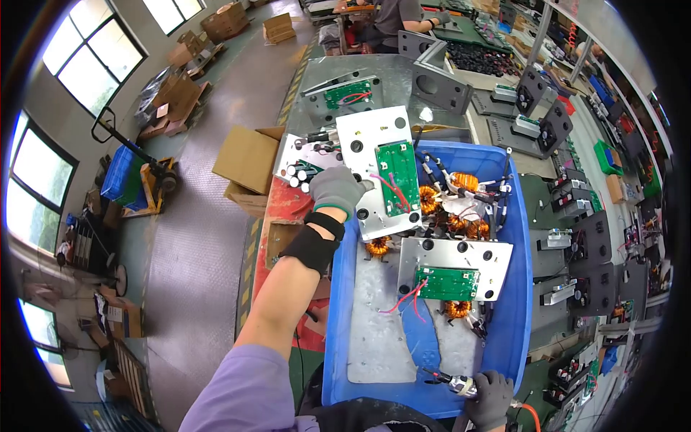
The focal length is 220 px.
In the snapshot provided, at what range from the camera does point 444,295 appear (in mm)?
450

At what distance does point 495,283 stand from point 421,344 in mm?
248

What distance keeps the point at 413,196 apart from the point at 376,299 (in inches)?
11.10

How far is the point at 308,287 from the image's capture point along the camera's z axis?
302 mm

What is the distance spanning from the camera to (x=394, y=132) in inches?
16.63

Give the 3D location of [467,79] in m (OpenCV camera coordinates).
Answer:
(0.604, -0.633, 0.796)

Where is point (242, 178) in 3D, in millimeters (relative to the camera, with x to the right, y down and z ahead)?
(-475, -153, 965)

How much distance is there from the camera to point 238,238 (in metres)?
1.589

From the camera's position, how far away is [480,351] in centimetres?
42.1

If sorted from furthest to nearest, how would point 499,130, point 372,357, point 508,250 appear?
point 499,130, point 372,357, point 508,250

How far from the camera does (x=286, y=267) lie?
0.298 metres

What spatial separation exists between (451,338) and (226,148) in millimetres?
1198

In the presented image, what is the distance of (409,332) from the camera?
1.646ft

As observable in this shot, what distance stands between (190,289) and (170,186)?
1.184 meters

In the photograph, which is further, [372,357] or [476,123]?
[476,123]

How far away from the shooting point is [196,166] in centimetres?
196.2

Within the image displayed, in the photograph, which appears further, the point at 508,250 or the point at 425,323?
the point at 425,323

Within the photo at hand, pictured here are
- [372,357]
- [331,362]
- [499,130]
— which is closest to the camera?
[331,362]

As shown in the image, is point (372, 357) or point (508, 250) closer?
point (508, 250)

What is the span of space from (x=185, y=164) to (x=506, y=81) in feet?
9.548

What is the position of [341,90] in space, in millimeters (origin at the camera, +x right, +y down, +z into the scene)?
(-3, -391, 646)

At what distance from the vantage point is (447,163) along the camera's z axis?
50.1cm

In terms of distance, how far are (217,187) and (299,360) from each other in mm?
1801
